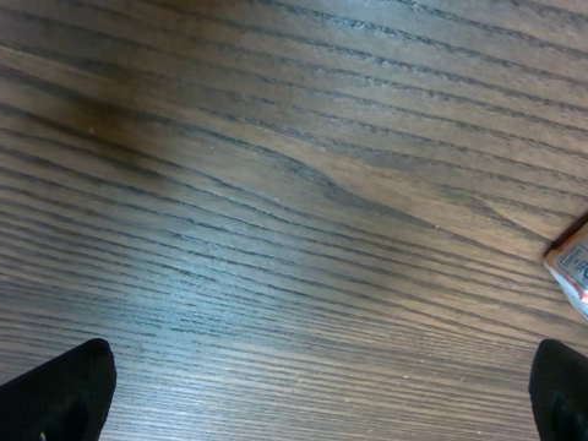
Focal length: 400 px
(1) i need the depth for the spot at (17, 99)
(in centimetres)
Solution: 11.0
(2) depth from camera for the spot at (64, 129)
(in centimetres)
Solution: 11.4
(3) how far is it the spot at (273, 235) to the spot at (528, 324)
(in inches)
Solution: 4.7
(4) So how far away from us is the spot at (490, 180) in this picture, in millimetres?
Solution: 133
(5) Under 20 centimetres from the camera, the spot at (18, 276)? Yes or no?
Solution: Yes.
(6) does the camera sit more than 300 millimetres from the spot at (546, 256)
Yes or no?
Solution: No.
